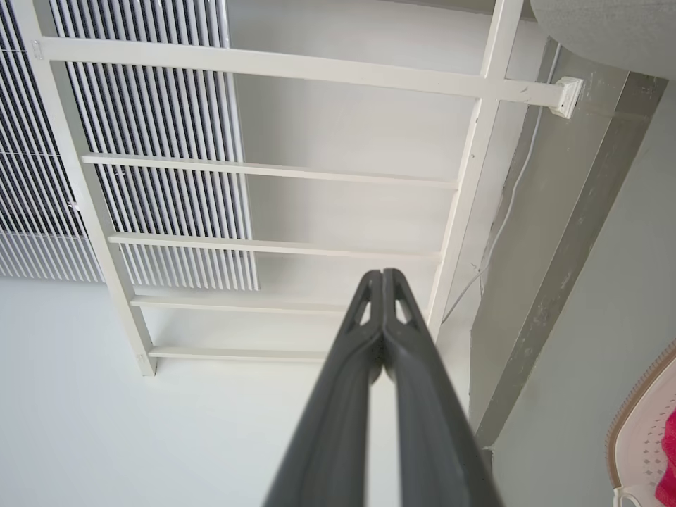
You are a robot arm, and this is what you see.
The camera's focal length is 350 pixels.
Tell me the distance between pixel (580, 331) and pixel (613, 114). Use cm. 41.0cm
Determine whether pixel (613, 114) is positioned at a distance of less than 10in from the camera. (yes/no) no
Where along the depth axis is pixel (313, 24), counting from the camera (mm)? 790mm
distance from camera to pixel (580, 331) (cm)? 64.9cm
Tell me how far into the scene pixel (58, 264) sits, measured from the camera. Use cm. 112.7cm
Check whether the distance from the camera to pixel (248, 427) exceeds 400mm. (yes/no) yes
